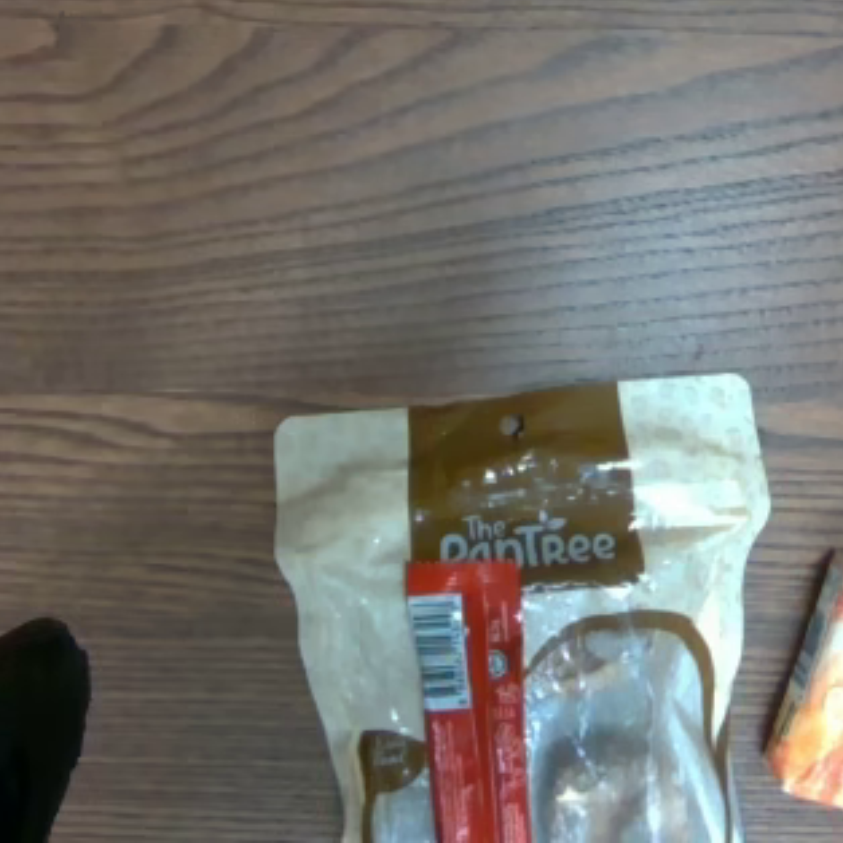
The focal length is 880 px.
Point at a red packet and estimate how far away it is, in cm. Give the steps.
Location: (463, 597)
Endpoints: (425, 705), (521, 701)
Apparent size = sqrt((521 - 425)^2 + (705 - 701)^2) = 96 px
Actual size: about 2.8 cm
Depth = focal length * actual size / apparent size = 880 * 2.8 / 96 = 25.7 cm
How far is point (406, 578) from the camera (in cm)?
25.8
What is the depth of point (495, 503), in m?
0.269
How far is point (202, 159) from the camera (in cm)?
28.5
